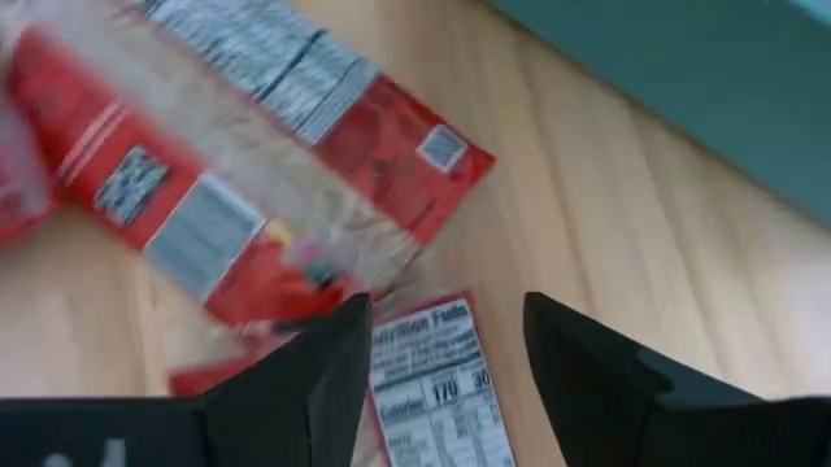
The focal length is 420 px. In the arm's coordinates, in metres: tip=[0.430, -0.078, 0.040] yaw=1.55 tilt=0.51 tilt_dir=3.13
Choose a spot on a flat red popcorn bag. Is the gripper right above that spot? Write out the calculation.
Flat red popcorn bag: at (422, 357)
Going straight down, the gripper lands at: (443, 306)
Offset right in the picture ~ -0.008 m
Offset up in the picture ~ -0.017 m
Picture right, in the arm's axes = (cos(yaw), sin(yaw)) = (cos(1.55), sin(1.55)) = (0.021, 1.000)
Picture up, in the arm's axes = (-sin(yaw), cos(yaw)) = (-1.000, 0.021)
Move = offset right * picture right + offset up * picture up = -0.008 * (0.021, 1.000) + (-0.017) * (-1.000, 0.021) = (0.017, -0.008) m
Target = tip + move = (0.430, -0.078) + (0.017, -0.008) = (0.447, -0.086) m
Distance to move = sqrt(0.017**2 + (-0.008)**2) = 0.019 m
Lined up (within 0.02 m)? 0.019 < 0.02, so yes
